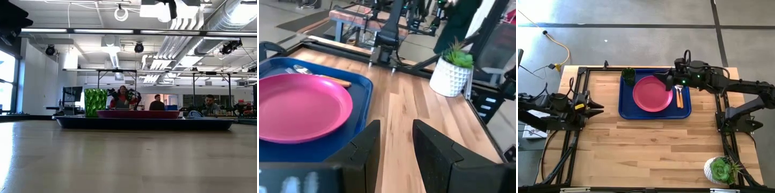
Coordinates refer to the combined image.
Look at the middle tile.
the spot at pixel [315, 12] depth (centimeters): 496
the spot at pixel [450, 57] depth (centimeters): 66
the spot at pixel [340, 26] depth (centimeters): 174
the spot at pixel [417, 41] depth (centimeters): 393
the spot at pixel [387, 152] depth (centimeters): 39
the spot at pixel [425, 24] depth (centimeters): 203
